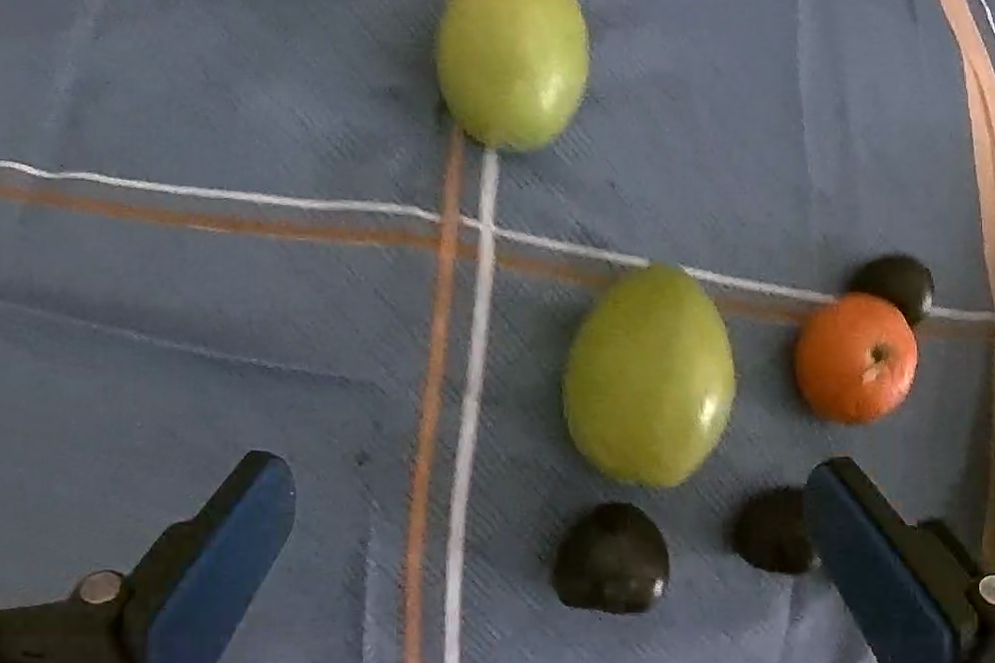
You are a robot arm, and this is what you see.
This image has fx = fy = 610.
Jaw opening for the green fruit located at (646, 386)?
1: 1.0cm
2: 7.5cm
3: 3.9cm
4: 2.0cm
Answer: 3
